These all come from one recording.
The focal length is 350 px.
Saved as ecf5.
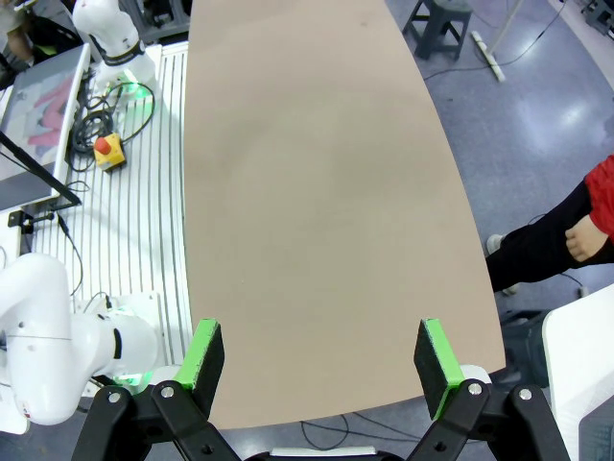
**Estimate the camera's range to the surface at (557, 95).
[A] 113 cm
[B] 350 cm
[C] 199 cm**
C

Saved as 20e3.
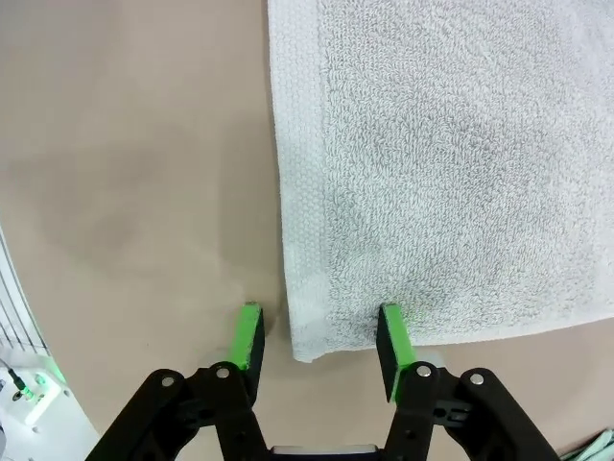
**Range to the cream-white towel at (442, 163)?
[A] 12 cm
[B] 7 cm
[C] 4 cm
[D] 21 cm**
A

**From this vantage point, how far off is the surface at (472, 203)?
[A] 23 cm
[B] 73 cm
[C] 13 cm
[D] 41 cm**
C

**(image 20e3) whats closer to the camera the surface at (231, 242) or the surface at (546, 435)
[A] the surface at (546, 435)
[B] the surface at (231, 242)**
B

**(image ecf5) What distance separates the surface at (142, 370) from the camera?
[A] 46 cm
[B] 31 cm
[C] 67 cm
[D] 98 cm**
C

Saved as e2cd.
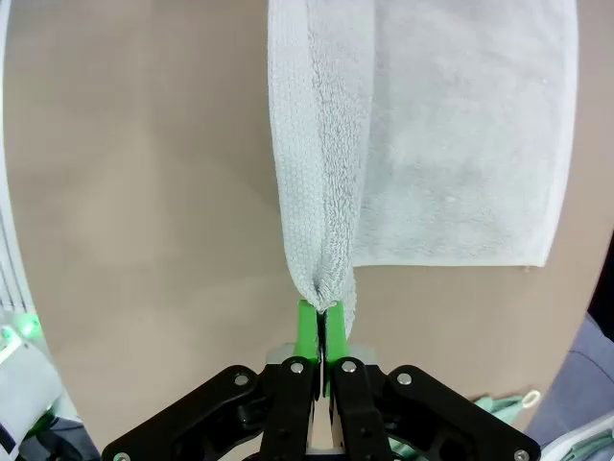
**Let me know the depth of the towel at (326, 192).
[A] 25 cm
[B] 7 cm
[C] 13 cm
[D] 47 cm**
C

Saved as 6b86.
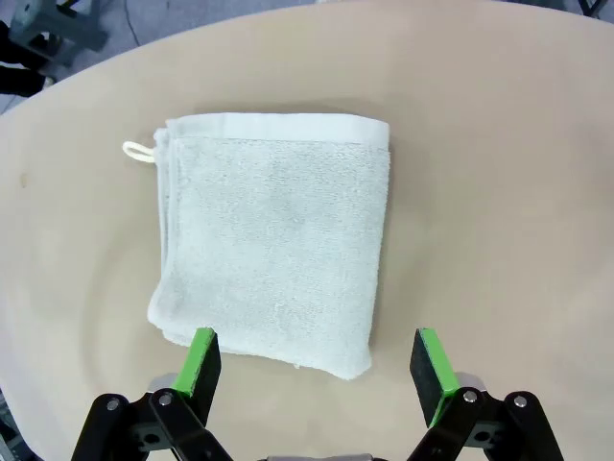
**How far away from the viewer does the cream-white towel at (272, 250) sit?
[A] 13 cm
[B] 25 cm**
B

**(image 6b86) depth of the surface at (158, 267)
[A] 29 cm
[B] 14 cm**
A

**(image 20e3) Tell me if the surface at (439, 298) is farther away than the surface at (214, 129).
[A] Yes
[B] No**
A

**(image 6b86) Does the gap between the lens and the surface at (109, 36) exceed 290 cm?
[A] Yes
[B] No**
B

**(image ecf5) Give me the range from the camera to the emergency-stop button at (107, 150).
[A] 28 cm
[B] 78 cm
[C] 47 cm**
B

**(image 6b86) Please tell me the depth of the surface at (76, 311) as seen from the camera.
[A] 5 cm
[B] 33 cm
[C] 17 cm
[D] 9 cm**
B

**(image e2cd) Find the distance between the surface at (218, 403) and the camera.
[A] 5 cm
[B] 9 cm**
B

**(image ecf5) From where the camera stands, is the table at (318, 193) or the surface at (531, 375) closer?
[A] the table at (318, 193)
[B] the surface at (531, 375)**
A

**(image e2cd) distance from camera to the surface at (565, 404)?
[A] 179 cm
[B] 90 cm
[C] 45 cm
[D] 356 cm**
A

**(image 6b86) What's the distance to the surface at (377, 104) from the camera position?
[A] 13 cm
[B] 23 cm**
B

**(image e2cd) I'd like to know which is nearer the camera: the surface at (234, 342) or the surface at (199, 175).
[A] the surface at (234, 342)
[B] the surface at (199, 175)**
B

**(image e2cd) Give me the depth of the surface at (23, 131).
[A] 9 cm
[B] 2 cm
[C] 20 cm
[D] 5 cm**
C

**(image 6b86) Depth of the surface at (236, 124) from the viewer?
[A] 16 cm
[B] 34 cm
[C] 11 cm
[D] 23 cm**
D

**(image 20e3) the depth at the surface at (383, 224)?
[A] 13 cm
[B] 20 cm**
A

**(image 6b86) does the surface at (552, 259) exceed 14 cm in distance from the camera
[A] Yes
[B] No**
A

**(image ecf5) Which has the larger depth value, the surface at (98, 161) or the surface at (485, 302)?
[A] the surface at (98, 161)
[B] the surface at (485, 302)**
A

